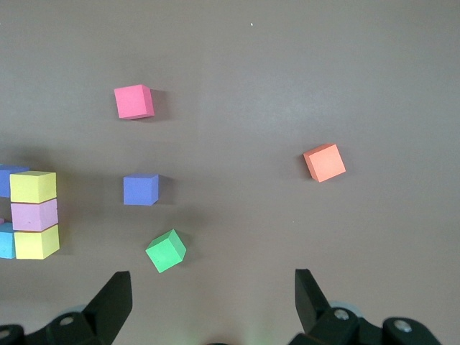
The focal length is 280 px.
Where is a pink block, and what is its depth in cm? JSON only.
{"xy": [134, 103], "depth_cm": 56.5}
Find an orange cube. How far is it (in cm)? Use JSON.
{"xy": [323, 159], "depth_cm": 57.4}
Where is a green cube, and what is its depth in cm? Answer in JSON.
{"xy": [165, 251], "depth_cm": 60.4}
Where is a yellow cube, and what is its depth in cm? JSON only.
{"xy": [34, 187], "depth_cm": 59.1}
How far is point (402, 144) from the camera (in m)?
0.63
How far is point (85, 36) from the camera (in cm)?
60.3
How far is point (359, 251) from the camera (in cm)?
66.4
